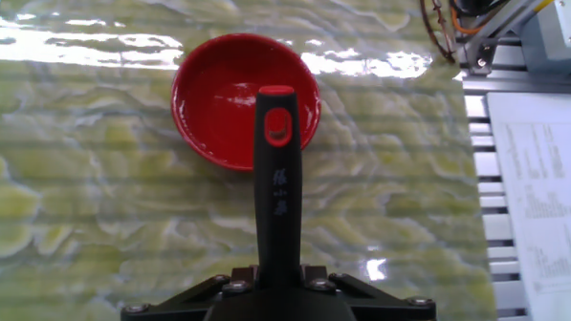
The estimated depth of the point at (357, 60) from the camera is 57 centimetres.
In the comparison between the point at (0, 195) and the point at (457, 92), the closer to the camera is the point at (0, 195).
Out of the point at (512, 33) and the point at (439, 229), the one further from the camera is the point at (512, 33).
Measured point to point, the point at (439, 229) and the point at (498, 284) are 9 centimetres apart.
